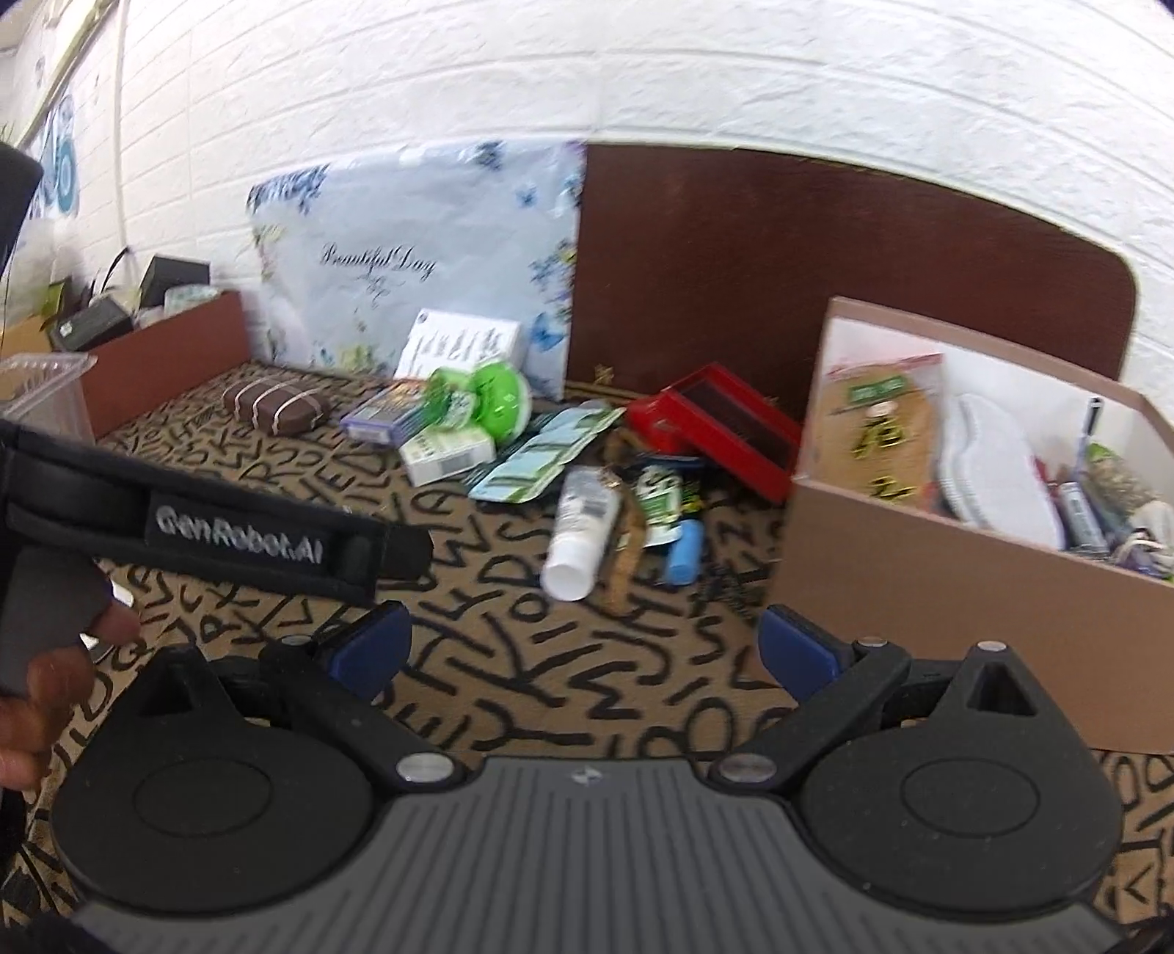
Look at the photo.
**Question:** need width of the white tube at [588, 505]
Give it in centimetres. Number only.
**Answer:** 3.2

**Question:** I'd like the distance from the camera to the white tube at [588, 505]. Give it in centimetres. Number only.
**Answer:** 34.1

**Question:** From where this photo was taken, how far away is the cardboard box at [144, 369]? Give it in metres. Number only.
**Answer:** 0.522

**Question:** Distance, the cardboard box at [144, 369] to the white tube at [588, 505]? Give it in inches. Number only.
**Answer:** 24.8

